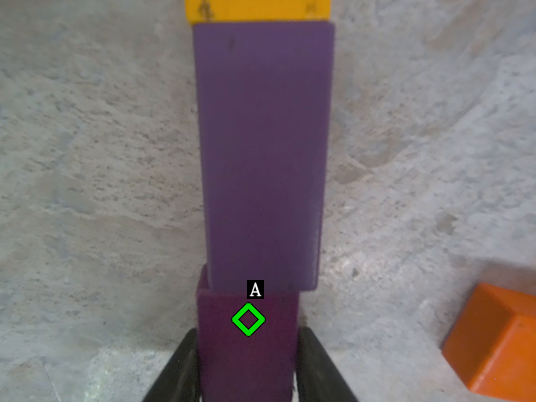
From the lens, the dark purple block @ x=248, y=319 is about 8 cm away.
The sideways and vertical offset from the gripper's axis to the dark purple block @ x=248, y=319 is 0 cm to the left and 2 cm up.
